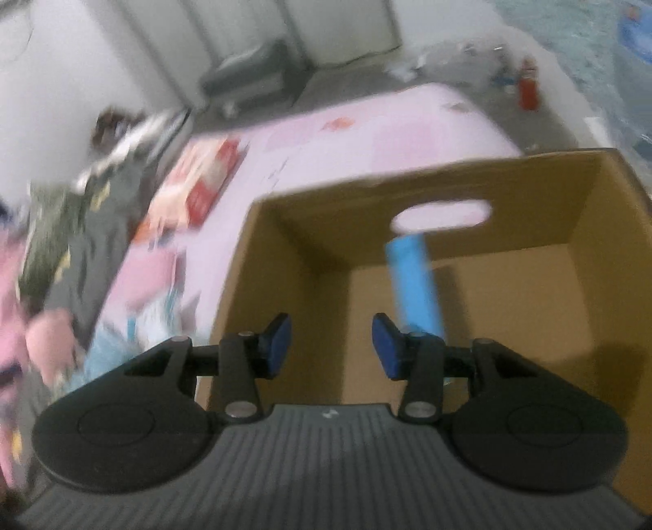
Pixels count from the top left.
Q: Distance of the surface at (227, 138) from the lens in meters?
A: about 0.491 metres
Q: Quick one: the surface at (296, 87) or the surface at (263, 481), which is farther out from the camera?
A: the surface at (296, 87)
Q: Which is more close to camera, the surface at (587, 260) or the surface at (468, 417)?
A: the surface at (468, 417)
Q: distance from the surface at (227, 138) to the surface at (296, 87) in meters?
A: about 1.484 metres
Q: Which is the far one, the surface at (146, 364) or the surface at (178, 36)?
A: the surface at (178, 36)
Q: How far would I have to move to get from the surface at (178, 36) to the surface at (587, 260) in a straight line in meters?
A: about 2.758 metres
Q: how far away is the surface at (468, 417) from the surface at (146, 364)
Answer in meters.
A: about 0.082 metres
